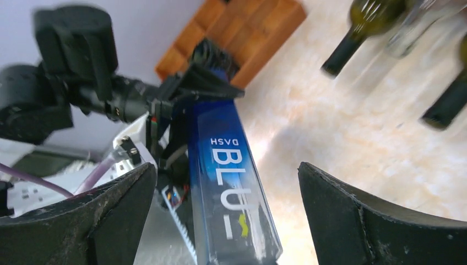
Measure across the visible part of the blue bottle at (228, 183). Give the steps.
True size ≈ 6.6 cm
Edge pixels: (190, 187), (260, 181)
Size in pixels = sqrt((260 - 190)^2 + (187 - 181)^2) = 70 px
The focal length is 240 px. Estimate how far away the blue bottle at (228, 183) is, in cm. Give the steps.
Depth = focal length * true size / size in pixels = 240 * 6.6 / 70 = 22.6 cm
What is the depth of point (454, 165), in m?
0.33
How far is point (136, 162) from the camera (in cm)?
22.1
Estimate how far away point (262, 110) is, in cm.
51.8
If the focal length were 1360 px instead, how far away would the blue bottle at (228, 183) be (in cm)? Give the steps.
Depth = focal length * true size / size in pixels = 1360 * 6.6 / 70 = 128.2 cm
